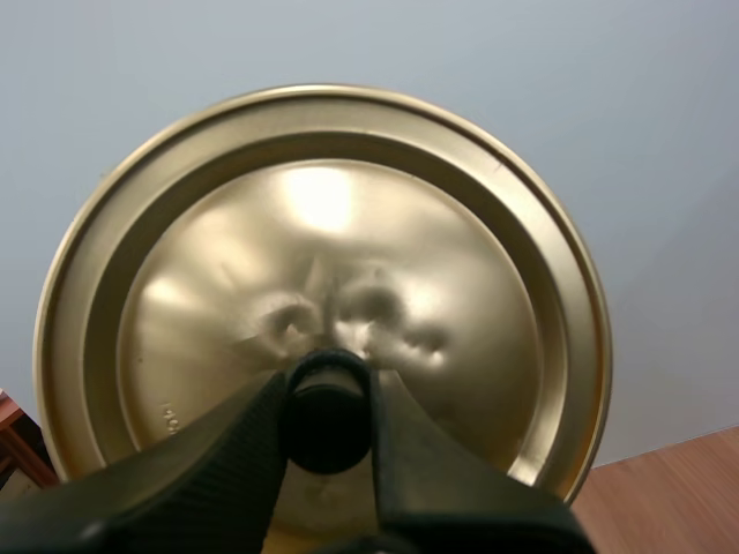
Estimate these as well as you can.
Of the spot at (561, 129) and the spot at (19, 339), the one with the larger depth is the spot at (19, 339).
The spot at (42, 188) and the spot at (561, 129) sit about 50 centimetres from each other.
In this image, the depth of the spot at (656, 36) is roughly 40 centimetres.
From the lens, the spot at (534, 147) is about 43 centimetres away.
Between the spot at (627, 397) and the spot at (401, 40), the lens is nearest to the spot at (401, 40).
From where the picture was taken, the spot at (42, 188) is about 42 centimetres away.
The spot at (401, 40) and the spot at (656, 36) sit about 23 centimetres from each other.
